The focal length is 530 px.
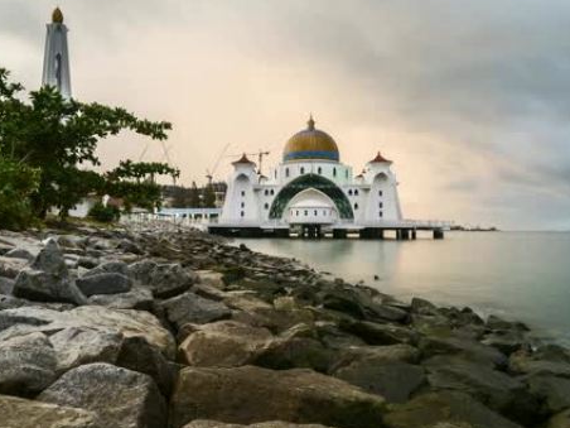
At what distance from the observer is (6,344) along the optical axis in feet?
8.16

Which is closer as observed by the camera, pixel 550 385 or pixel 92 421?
pixel 92 421

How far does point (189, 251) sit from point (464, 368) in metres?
15.8

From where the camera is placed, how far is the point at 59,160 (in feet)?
42.4

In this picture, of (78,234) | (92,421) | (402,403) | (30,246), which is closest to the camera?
(92,421)

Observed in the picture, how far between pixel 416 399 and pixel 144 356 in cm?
172

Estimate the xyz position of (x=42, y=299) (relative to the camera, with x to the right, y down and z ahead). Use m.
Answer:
(-1.93, 0.68, 4.13)

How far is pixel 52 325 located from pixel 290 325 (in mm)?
2878

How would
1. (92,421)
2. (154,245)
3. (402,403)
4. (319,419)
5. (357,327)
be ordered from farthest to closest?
(154,245) → (357,327) → (402,403) → (319,419) → (92,421)

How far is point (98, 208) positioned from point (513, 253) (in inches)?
1522

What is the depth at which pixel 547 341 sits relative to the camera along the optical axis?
9.98m

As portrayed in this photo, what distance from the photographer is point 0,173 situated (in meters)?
8.72

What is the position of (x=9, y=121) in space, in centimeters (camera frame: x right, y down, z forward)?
(-639, -213, 1193)

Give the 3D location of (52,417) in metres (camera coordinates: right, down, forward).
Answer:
(-0.83, 0.73, 1.87)

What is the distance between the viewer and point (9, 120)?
12.1 metres

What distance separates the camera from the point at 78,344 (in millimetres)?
2793

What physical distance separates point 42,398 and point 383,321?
21.5 feet

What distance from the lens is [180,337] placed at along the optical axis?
14.5 ft

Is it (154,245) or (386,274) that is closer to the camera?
(154,245)

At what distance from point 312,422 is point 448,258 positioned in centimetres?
3825

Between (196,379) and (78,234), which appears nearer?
(196,379)

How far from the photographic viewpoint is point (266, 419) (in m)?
2.84

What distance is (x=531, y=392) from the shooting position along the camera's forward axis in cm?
435
